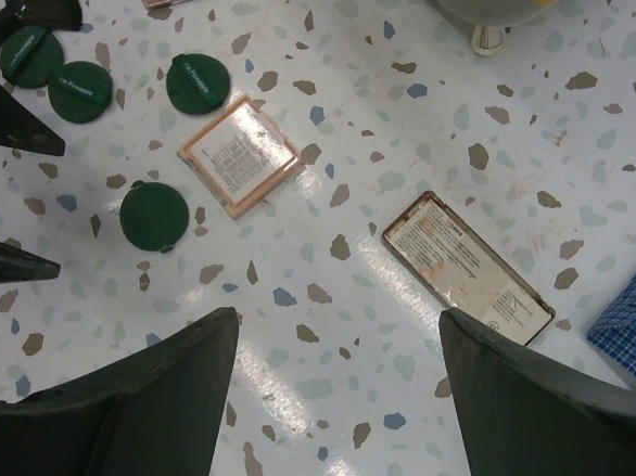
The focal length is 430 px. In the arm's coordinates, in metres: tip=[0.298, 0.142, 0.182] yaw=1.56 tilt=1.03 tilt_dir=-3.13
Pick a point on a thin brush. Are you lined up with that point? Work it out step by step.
Thin brush: at (67, 16)
Spot straight below the gripper: (347, 326)
Gap right in the image ≈ -0.232 m
Gap up in the image ≈ 0.254 m
Image right, in the arm's axes = (cos(yaw), sin(yaw)) = (cos(1.56), sin(1.56)) = (0.011, 1.000)
Image up, in the arm's axes = (-sin(yaw), cos(yaw)) = (-1.000, 0.011)
Move = gap right × image right + gap up × image up = -0.232 × (0.011, 1.000) + 0.254 × (-1.000, 0.011) = (-0.257, -0.229) m
Target = tip + move = (0.298, 0.142) + (-0.257, -0.229) = (0.041, -0.087) m
Distance to move = √((-0.257)² + (-0.229)²) = 0.344 m
Lined up (within 0.02 m)? 0.344 ≥ 0.02, so no
